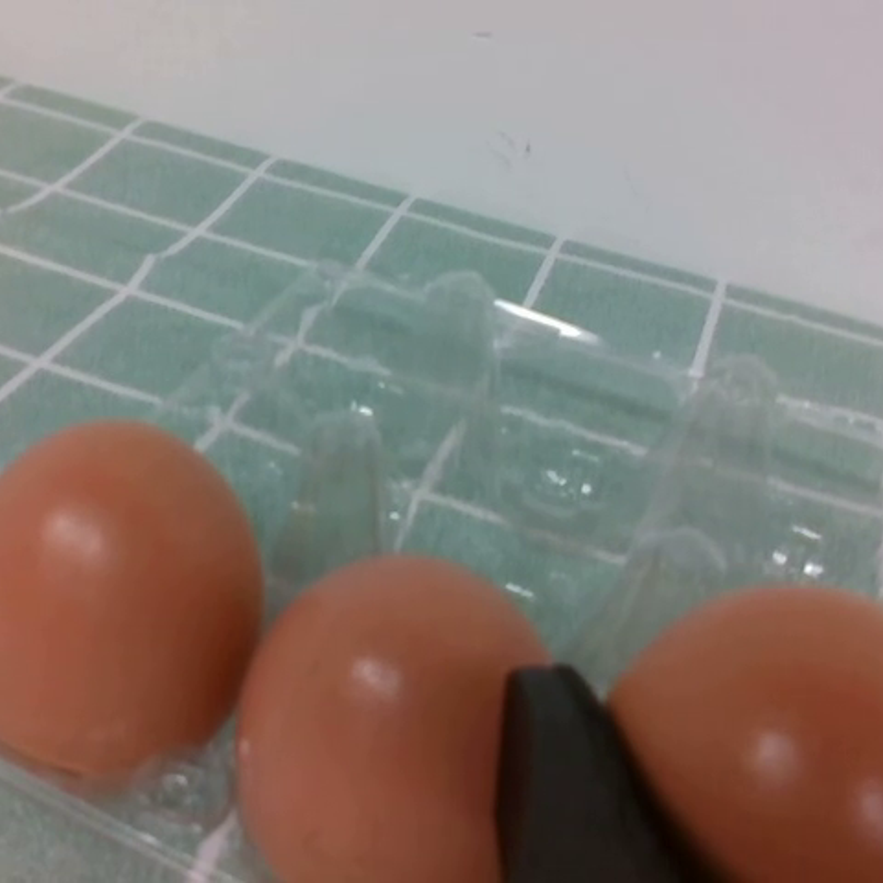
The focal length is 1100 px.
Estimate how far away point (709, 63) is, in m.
0.292
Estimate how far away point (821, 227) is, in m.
0.305
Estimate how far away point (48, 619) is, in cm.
14.5
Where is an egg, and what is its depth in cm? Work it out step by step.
Location: (111, 584)
Endpoints: (53, 766), (160, 431)
Apparent span = √((160 − 53)² + (766 − 431)²) = 352 px
Real span ≈ 5.1 cm
Depth = focal length × real span ÷ apparent span = 1100 × 5.1 ÷ 352 = 15.9 cm
